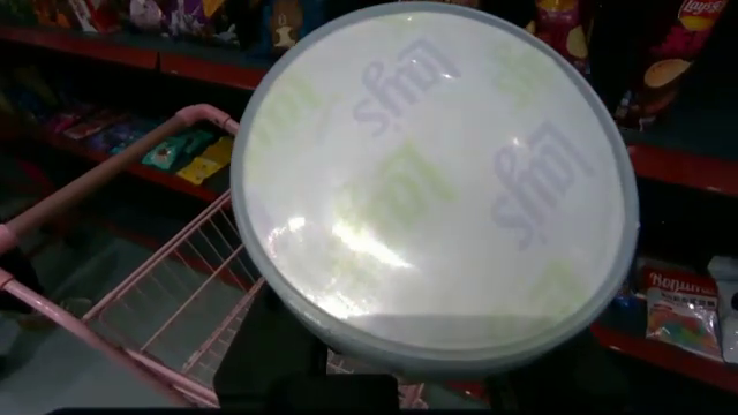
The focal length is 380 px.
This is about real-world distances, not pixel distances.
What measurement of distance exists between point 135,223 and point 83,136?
41.1 centimetres

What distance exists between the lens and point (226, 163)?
3.845ft

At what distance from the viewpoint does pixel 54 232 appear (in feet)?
5.64

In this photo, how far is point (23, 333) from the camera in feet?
4.82

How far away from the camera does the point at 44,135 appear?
1476mm

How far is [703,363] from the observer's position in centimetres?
71.9

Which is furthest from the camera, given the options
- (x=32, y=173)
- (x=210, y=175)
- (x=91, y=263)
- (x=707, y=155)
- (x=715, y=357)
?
(x=32, y=173)

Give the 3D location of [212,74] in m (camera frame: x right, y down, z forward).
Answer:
(-0.342, -0.303, 0.799)

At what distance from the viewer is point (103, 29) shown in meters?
0.97

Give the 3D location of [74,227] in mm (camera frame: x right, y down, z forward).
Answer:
(-1435, 58, 1786)

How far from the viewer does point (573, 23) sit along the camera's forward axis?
2.053 feet

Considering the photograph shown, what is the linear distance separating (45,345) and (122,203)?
2.101 feet

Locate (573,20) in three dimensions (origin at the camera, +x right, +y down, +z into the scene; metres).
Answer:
(0.338, -0.328, 0.624)

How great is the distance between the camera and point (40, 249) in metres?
1.67

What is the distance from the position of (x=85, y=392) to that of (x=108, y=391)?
0.278 ft

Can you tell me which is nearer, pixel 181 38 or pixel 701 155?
pixel 701 155

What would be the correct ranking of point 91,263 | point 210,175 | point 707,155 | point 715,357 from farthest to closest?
1. point 91,263
2. point 210,175
3. point 715,357
4. point 707,155

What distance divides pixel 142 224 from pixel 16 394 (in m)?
0.72

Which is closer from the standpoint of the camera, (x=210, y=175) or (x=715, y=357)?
(x=715, y=357)

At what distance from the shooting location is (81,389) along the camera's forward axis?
1.32m

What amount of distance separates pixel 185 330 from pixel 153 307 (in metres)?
0.19

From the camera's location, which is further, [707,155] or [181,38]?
[181,38]
